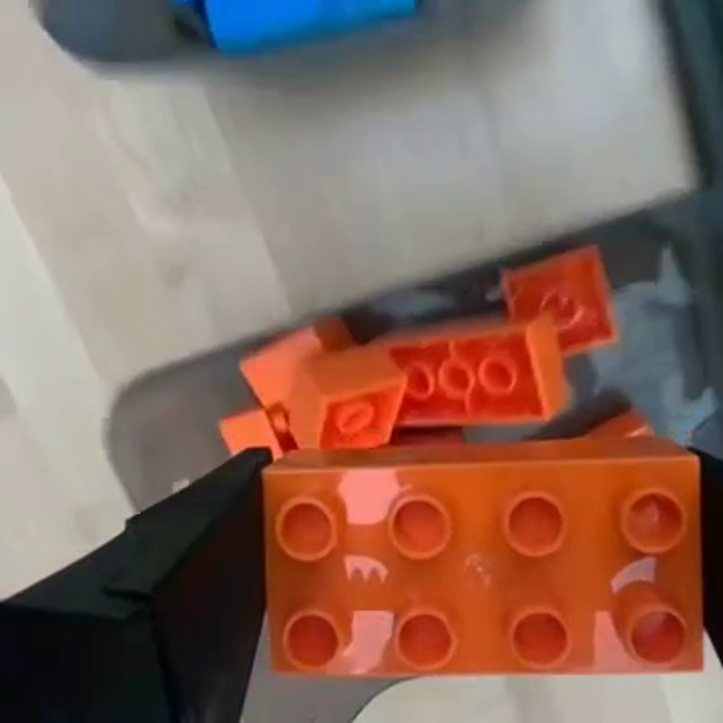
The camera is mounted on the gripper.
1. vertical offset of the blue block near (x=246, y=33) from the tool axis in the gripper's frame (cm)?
8.1 up
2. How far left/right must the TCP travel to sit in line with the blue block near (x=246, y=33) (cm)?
6.5 left
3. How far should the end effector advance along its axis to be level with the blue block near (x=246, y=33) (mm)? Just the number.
126
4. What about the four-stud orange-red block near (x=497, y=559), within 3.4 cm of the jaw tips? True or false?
True
